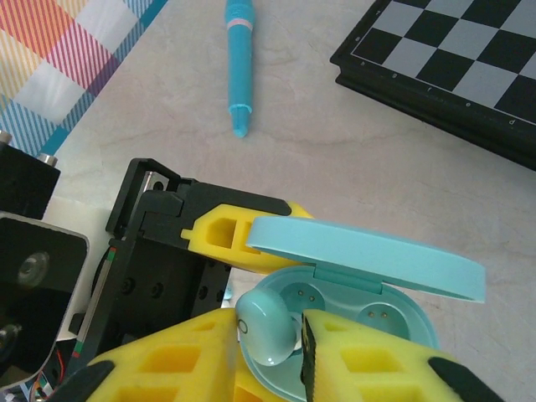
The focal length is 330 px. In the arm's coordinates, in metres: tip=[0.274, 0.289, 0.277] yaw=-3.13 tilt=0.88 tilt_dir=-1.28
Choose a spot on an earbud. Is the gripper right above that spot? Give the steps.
Earbud: at (266, 326)
Where the gripper would land: (269, 326)
Offset right in the picture ≈ 0.001 m
Offset up in the picture ≈ 0.000 m
Picture right, in the arm's axes = (cos(yaw), sin(yaw)) = (cos(-3.13), sin(-3.13)) = (-1.000, -0.012)
Picture up, in the arm's axes = (-sin(yaw), cos(yaw)) = (0.012, -1.000)
Move = offset right × picture right + offset up × picture up = 0.001 × (-1.000, -0.012) + 0.000 × (0.012, -1.000) = (-0.001, 0.000) m
New position = tip + move = (0.274, 0.289) + (-0.001, 0.000) = (0.273, 0.289) m
Distance to move = √((-0.001)² + 0.000²) = 0.001 m
Lined up (within 0.02 m)? 0.001 < 0.02, so yes
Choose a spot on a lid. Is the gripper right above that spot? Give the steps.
Lid: at (350, 251)
Where the gripper would land: (269, 326)
Offset right in the picture ≈ 0.025 m
Offset up in the picture ≈ 0.015 m
Picture right, in the arm's axes = (cos(yaw), sin(yaw)) = (cos(-3.13), sin(-3.13)) = (-1.000, -0.012)
Picture up, in the arm's axes = (-sin(yaw), cos(yaw)) = (0.012, -1.000)
Move = offset right × picture right + offset up × picture up = 0.025 × (-1.000, -0.012) + 0.015 × (0.012, -1.000) = (-0.025, -0.015) m
New position = tip + move = (0.274, 0.289) + (-0.025, -0.015) = (0.249, 0.274) m
Distance to move = √((-0.025)² + (-0.015)²) = 0.029 m
Lined up (within 0.02 m)? 0.029 ≥ 0.02, so no
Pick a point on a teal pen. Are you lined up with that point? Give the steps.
Teal pen: at (237, 79)
Where the gripper would land: (269, 326)
Offset right in the picture ≈ -0.117 m
Offset up in the picture ≈ 0.315 m
Picture right, in the arm's axes = (cos(yaw), sin(yaw)) = (cos(-3.13), sin(-3.13)) = (-1.000, -0.012)
Picture up, in the arm's axes = (-sin(yaw), cos(yaw)) = (0.012, -1.000)
Move = offset right × picture right + offset up × picture up = -0.117 × (-1.000, -0.012) + 0.315 × (0.012, -1.000) = (0.121, -0.314) m
New position = tip + move = (0.274, 0.289) + (0.121, -0.314) = (0.395, -0.025) m
Distance to move = √(0.121² + (-0.314)²) = 0.337 m
Lined up (within 0.02 m)? 0.337 ≥ 0.02, so no
